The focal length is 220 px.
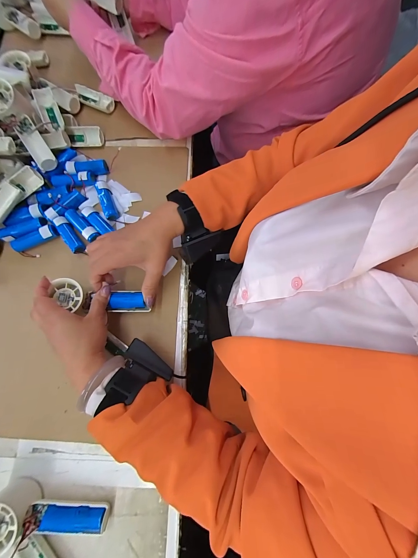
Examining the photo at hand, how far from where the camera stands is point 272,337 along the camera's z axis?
7.98 inches

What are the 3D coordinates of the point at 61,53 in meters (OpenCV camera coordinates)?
(-0.322, -0.492, 0.489)

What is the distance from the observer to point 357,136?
0.211 m

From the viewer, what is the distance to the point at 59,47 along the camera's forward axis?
0.492 meters

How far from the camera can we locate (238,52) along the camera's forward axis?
0.273m

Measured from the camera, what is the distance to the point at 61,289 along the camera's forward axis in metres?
0.324

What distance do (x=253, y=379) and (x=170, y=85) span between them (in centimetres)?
40.5

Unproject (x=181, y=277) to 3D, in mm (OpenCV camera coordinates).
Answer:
(-46, -1, 375)

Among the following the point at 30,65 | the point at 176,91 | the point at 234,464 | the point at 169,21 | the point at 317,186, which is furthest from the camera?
the point at 169,21

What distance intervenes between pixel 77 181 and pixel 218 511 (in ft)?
1.629

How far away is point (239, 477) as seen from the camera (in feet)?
0.690

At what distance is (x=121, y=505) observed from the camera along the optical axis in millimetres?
295

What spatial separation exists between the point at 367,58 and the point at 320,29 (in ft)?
0.333

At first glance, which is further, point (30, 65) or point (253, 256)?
point (30, 65)

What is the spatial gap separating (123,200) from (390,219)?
15.23 inches

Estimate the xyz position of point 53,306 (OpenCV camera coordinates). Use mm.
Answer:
(-203, 37, 287)

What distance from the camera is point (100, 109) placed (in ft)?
1.466

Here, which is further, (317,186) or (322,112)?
(322,112)

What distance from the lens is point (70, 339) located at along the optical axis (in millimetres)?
265

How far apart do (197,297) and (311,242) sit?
36.53 inches

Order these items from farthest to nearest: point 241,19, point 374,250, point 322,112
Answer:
point 322,112 → point 241,19 → point 374,250

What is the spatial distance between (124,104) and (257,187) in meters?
0.285

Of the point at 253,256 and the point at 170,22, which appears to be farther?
the point at 170,22
